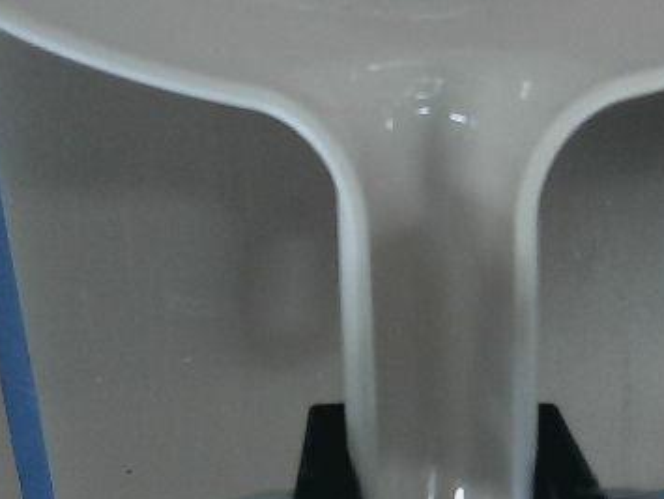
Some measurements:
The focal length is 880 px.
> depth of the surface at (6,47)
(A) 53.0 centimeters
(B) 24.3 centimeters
(B)
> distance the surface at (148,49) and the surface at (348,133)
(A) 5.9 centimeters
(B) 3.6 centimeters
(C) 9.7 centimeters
(B)
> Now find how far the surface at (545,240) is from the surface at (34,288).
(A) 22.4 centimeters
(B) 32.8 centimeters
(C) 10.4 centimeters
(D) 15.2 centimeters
(D)
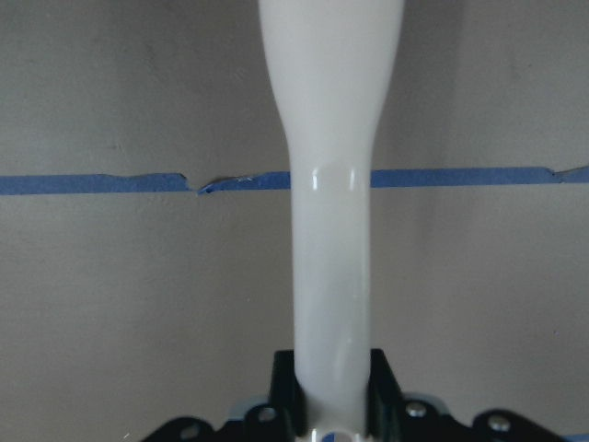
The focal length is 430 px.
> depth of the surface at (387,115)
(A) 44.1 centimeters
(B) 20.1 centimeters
(B)
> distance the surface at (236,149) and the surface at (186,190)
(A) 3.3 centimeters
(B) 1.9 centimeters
(A)
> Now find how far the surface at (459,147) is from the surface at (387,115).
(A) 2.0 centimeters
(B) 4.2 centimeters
(B)
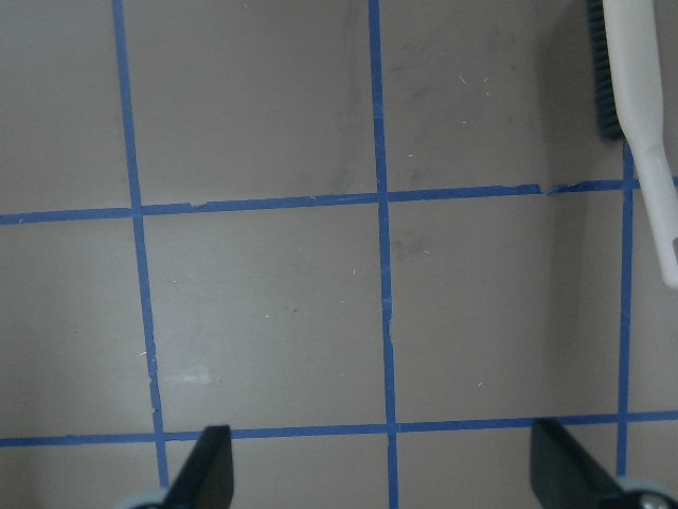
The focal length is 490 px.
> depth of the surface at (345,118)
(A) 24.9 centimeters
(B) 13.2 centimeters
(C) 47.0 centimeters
(C)
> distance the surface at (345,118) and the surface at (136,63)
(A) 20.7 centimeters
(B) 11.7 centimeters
(A)
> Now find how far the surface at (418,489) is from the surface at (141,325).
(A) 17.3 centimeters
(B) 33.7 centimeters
(B)
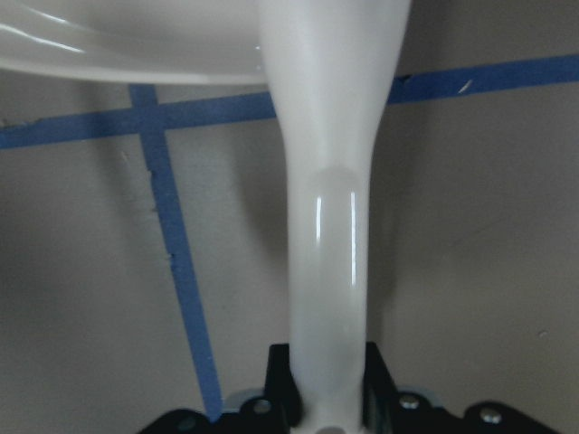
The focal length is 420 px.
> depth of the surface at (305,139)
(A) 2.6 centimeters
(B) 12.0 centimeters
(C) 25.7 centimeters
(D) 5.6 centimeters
(B)
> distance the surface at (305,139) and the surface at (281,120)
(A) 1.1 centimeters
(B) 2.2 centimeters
(A)
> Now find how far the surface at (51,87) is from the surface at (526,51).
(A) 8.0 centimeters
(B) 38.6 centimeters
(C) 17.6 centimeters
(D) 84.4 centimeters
(C)
